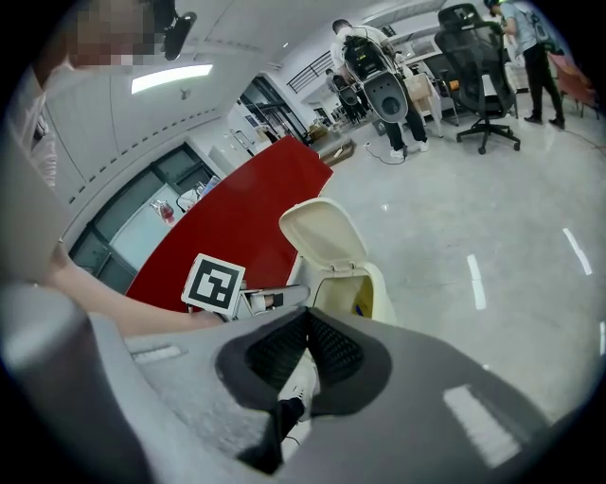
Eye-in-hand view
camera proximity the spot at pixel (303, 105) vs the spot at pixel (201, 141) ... The spot at pixel (201, 141)
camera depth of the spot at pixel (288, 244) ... 42.7 cm
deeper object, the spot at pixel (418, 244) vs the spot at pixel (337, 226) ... The spot at pixel (418, 244)
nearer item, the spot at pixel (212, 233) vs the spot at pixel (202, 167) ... The spot at pixel (212, 233)
